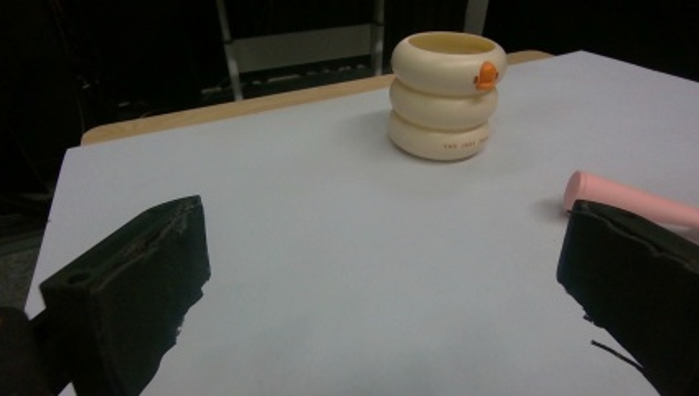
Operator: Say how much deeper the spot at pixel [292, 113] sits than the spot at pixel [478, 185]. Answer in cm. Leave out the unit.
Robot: 12.2
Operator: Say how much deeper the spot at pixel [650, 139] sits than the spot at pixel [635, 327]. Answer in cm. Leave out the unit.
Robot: 31.3
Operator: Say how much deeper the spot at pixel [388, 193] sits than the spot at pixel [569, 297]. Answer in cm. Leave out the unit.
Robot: 8.5
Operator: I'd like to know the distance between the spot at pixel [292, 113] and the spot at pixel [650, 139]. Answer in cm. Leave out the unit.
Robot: 40.1
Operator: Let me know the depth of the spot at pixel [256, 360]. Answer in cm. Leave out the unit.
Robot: 19.3
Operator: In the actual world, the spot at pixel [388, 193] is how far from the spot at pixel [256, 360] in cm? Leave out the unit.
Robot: 16.9
